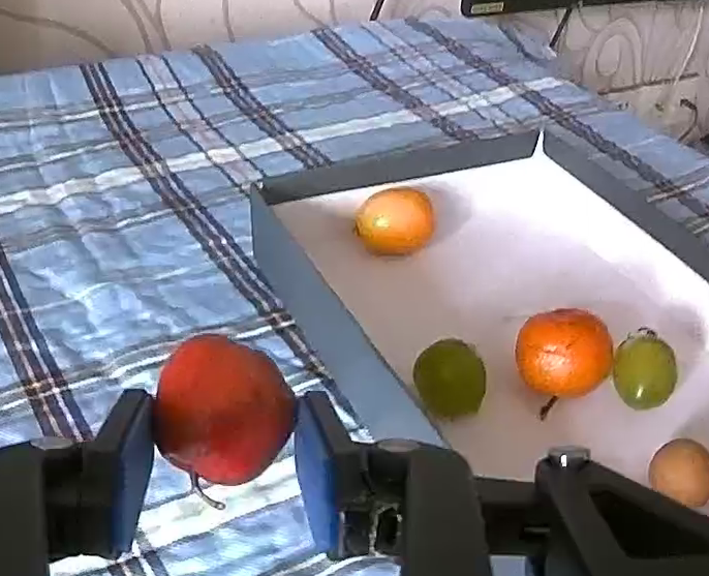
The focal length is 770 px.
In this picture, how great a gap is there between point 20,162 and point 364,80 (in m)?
0.248

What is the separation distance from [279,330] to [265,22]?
464 millimetres

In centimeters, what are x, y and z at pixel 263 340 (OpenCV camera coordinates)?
(-3.8, 2.2, 32.3)

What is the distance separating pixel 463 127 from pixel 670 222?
18.7cm

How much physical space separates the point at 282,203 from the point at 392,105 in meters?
0.185

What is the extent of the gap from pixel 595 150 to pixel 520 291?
18.1cm

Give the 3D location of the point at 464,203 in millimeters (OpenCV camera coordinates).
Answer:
(58, -43, 400)

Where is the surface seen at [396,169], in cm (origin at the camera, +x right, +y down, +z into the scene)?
(2.1, -5.8, 37.9)

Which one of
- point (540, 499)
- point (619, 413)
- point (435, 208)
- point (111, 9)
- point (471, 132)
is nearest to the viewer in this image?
point (540, 499)

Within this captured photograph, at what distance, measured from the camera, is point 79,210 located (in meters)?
0.383

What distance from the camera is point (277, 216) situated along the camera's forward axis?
35.4cm

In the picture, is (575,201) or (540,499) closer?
(540,499)

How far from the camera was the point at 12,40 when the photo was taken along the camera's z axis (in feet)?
1.892

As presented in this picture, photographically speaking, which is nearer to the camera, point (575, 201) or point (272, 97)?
point (575, 201)

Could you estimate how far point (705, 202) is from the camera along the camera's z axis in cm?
45.7

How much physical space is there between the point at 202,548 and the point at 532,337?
0.472ft

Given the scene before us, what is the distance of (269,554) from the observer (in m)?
0.242

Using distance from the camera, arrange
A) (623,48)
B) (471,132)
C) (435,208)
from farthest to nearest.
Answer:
(623,48), (471,132), (435,208)

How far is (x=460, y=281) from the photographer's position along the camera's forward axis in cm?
36.1

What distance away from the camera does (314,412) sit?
0.136 m

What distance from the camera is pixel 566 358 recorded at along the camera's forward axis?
0.285 meters

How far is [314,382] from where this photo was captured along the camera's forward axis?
1.008ft
